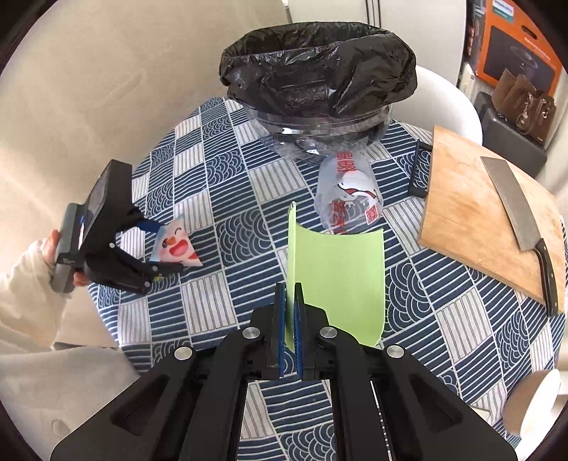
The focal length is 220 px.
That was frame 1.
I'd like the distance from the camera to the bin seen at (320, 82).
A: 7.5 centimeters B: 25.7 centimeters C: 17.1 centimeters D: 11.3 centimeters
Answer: C
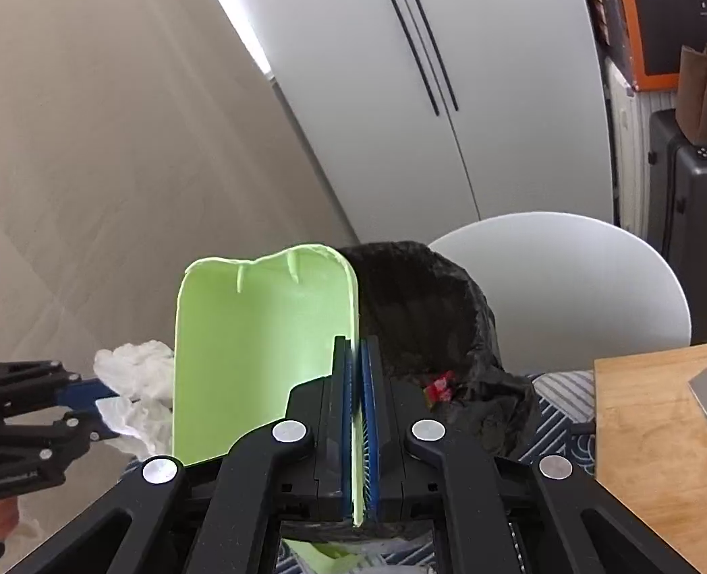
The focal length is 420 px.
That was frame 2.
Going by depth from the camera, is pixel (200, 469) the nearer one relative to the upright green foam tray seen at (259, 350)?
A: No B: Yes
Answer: B
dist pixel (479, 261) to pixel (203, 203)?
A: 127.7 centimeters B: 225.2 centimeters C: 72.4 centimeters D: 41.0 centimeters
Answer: C
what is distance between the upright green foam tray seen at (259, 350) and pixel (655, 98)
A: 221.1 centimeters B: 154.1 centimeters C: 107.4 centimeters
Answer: C
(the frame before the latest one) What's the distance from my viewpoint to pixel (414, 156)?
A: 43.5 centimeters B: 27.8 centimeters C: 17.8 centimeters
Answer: B
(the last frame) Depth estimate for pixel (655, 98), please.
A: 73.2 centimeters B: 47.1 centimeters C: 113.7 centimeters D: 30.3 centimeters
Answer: A
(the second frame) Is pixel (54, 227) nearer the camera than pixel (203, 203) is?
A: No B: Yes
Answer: B
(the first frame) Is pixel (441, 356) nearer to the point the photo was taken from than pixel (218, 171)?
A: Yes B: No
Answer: A
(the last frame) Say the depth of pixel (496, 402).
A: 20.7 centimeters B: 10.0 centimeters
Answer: A
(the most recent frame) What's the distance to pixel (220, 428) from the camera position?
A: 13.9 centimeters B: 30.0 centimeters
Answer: A
